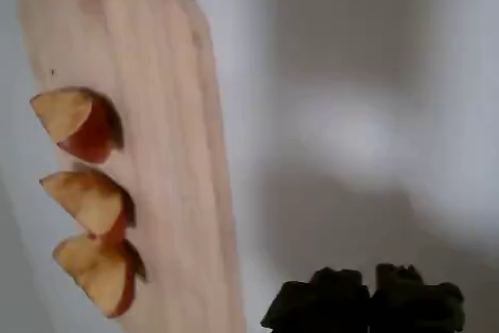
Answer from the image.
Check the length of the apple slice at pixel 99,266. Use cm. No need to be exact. 4
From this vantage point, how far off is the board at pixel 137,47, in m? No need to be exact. 0.12
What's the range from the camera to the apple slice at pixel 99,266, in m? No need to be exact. 0.16
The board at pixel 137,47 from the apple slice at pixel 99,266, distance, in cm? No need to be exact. 10
